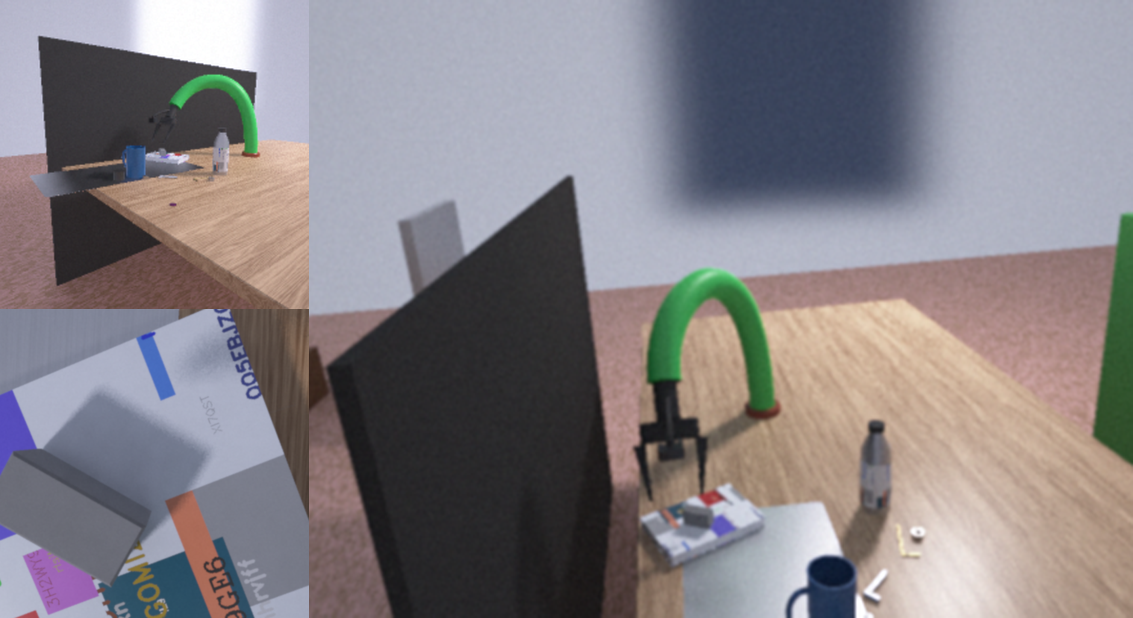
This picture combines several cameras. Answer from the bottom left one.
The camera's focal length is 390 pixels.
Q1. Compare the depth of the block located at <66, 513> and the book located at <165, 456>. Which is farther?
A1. book

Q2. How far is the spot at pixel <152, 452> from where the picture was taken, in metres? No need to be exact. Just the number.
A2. 0.15

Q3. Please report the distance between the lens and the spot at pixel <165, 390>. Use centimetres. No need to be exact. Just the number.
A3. 15

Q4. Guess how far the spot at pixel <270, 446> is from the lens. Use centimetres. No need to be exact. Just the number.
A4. 15

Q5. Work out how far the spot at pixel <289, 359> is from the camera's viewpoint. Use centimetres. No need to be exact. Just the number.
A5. 17

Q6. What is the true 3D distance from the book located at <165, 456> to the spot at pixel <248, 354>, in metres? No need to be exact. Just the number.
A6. 0.06

